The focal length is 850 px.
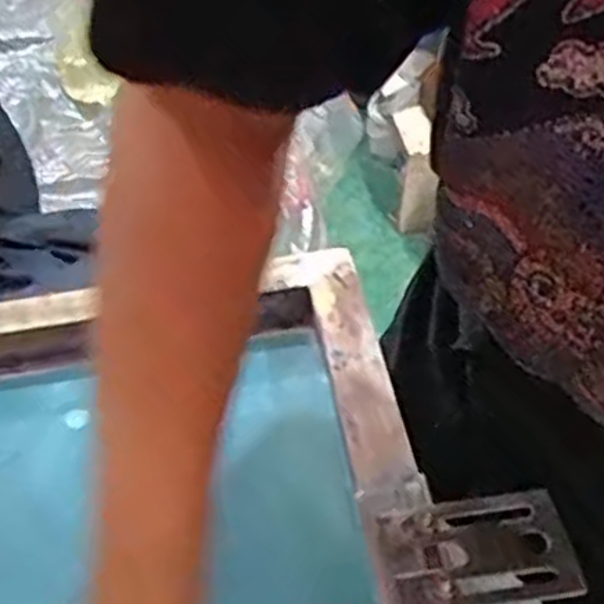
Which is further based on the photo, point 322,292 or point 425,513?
point 322,292

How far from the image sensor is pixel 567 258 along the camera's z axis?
280 mm

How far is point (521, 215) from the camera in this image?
28.1cm

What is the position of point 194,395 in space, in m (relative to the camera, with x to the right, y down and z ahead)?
(-0.048, 0.041, 0.373)

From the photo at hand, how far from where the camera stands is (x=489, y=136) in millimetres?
262

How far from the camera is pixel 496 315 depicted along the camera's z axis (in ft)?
1.056

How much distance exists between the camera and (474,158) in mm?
274

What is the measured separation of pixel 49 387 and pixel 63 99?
419 mm

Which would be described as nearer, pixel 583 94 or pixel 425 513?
pixel 583 94

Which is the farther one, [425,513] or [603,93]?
[425,513]

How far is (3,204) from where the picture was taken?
2.375 feet

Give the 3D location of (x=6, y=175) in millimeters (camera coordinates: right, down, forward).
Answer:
(-272, -117, 753)

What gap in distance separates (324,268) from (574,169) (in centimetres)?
29.4

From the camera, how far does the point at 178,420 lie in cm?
36.8

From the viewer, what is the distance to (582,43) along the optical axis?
22.6 cm

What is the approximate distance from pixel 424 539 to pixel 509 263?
6.25 inches

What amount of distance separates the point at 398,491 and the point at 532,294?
0.526 feet

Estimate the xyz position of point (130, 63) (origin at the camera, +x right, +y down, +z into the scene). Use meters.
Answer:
(-0.063, -0.087, 0.303)

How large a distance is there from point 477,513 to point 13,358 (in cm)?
30.2

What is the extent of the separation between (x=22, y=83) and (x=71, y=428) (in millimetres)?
496

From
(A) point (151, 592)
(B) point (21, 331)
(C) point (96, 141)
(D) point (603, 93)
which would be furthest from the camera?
(C) point (96, 141)

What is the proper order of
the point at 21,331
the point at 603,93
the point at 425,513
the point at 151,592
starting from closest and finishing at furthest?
1. the point at 603,93
2. the point at 151,592
3. the point at 425,513
4. the point at 21,331

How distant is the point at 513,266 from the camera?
300 millimetres
